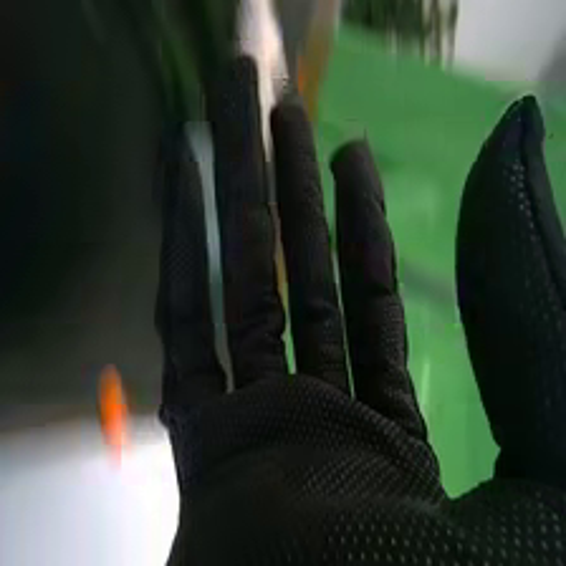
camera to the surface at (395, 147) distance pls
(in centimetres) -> 146.9 centimetres
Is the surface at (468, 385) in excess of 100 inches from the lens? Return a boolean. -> false
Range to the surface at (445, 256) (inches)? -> 51.8 inches
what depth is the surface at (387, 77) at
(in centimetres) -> 155.5 centimetres
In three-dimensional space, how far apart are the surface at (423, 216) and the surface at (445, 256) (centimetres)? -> 14.9 centimetres
